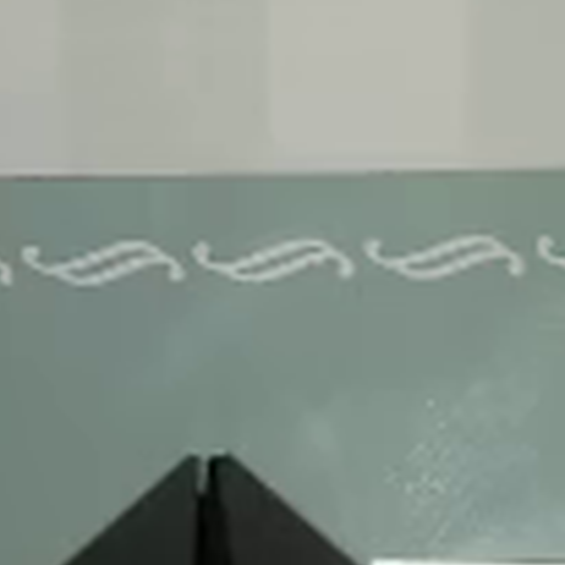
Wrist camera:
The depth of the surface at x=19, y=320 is 28.0 centimeters.
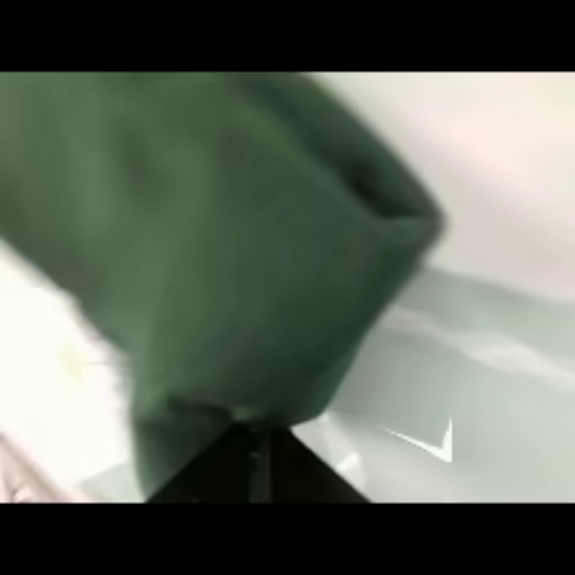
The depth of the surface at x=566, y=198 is 13.7 centimeters.
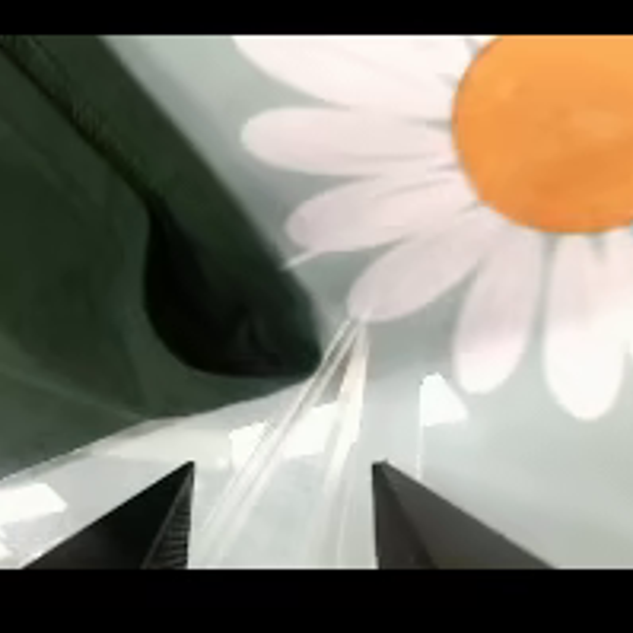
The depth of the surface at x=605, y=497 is 18.9 centimeters.
